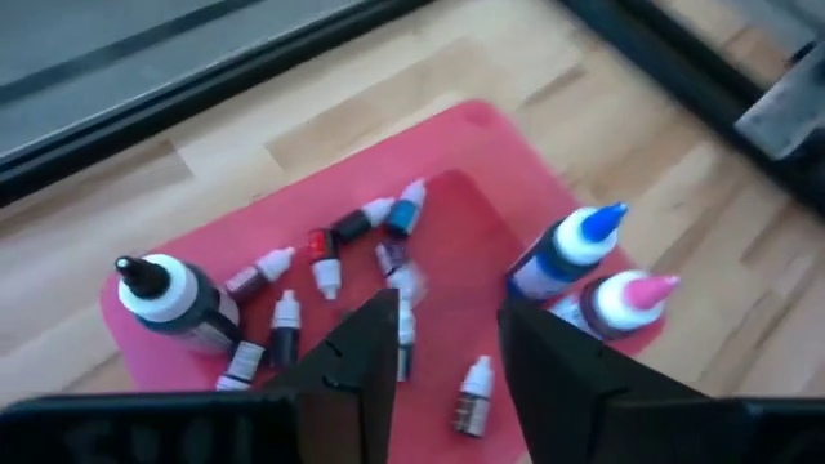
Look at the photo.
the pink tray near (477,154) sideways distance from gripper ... 44 mm to the right
